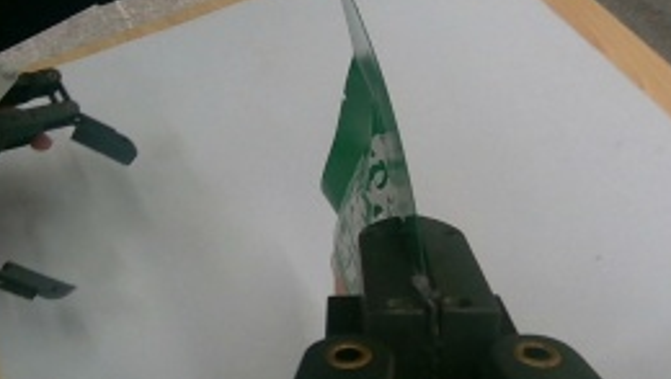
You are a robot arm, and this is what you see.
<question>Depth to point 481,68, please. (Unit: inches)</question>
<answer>18.3 in</answer>
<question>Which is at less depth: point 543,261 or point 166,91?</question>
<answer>point 543,261</answer>
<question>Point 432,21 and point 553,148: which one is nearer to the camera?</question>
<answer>point 553,148</answer>
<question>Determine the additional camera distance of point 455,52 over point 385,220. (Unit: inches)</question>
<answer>13.6 in</answer>
